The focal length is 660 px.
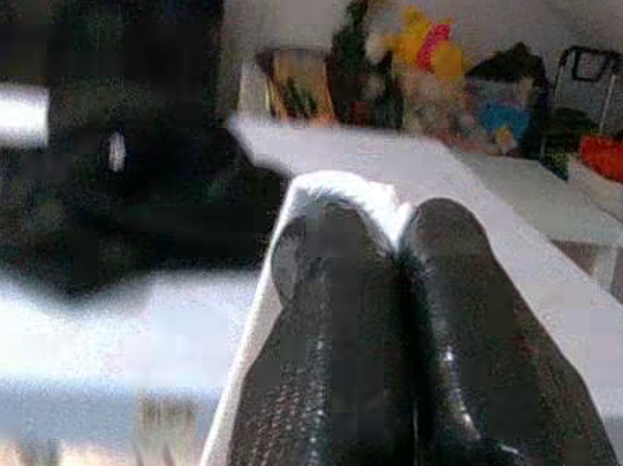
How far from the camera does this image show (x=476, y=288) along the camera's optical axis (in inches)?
2.84

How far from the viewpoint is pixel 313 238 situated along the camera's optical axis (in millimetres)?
83

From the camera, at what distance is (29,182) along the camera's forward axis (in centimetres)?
52.3

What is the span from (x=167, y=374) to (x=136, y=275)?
0.382 feet

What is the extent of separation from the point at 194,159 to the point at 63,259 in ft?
0.43

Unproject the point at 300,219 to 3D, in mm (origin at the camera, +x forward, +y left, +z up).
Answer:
(91, 2, 2)

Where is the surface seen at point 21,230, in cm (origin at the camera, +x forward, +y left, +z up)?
(47.6, 20.8, 0.2)

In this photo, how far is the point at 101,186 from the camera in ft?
1.63

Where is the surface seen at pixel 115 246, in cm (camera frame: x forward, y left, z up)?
(46.7, 13.8, -0.9)

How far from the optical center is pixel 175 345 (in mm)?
416

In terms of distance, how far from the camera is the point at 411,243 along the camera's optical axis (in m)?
0.09

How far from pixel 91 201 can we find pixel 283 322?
443 mm

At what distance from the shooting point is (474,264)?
0.08 m

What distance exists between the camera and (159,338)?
1.375ft

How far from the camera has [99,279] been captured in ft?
1.49

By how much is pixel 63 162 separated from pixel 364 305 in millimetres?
493
